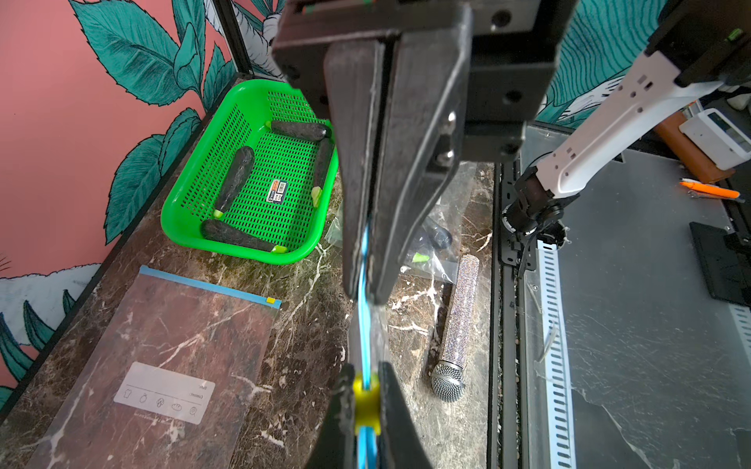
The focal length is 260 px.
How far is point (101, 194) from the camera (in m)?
0.498
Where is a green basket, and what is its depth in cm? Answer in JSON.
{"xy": [288, 223], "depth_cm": 54.0}
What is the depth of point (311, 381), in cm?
42.7
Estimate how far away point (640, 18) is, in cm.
49.6
